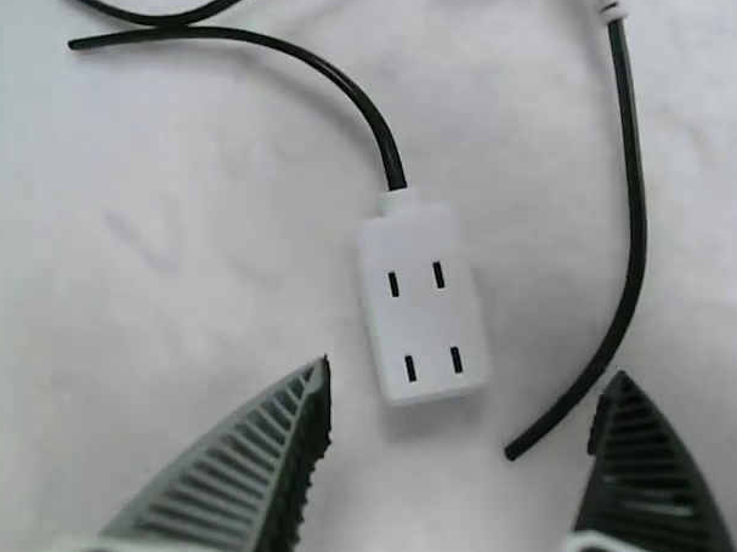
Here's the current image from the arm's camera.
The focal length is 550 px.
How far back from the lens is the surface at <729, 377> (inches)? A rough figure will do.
About 6 inches
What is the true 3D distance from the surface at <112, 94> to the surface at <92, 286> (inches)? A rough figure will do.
About 3 inches
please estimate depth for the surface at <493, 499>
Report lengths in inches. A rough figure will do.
About 6 inches
